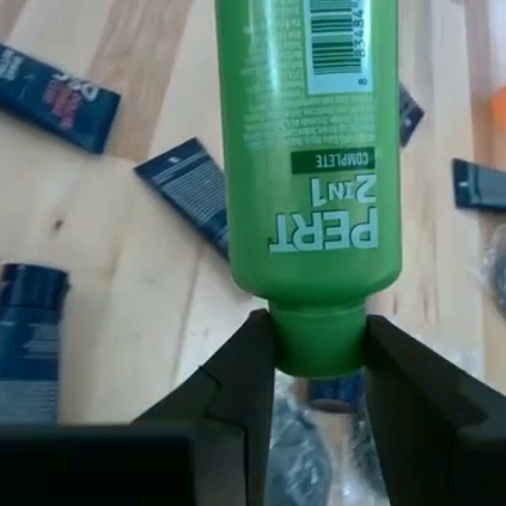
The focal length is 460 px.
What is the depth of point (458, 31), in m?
0.46
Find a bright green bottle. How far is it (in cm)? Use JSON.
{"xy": [308, 49], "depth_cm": 8.5}
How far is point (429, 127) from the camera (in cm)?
39.1
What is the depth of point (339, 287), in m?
0.09
